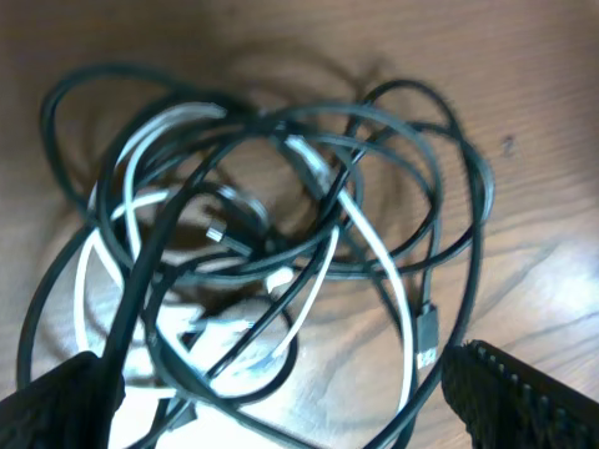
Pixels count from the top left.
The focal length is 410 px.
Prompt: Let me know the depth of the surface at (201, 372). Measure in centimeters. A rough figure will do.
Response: 19 centimeters.

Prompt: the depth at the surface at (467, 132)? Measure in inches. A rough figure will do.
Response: 9 inches.

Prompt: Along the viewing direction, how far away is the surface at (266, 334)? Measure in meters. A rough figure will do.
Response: 0.20 meters.

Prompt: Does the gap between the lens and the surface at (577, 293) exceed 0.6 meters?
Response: Nope.

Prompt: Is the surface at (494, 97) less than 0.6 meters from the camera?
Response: Yep.

